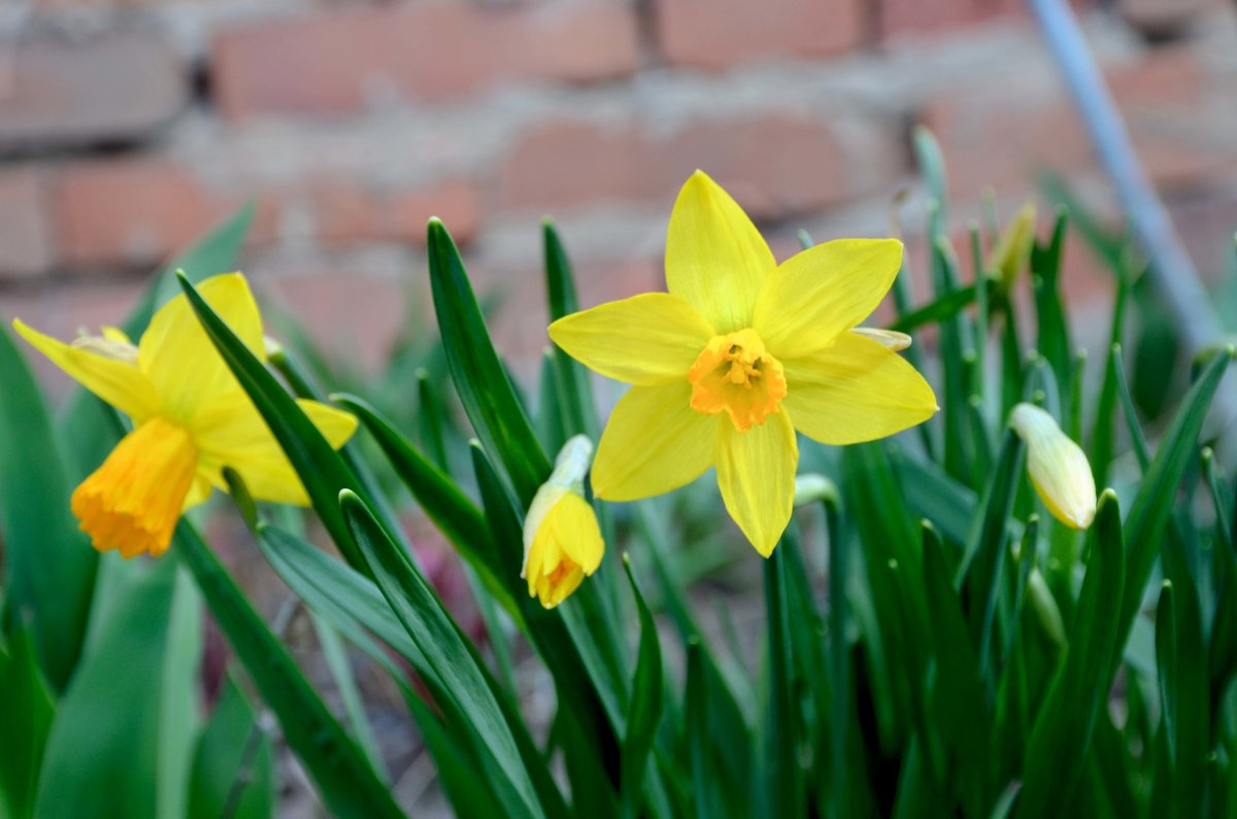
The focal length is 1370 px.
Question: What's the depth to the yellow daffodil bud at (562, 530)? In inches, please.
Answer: About 9.9 in from the camera.

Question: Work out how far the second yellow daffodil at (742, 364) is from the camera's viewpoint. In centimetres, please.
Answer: Looks like 25.3 cm.

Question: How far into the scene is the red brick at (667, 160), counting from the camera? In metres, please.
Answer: Approximately 0.882 m.

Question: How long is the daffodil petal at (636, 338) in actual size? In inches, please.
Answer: Maybe 1.2 in.

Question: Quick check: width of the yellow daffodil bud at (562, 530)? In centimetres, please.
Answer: Looks like 1.4 cm.

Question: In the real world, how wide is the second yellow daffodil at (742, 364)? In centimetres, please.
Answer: The second yellow daffodil at (742, 364): about 6.4 cm.

